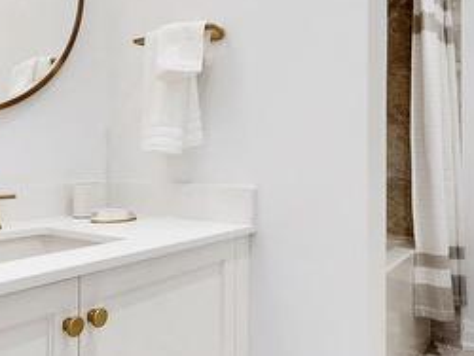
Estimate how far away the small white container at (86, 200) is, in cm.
153.4
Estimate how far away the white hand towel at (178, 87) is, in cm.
138.9
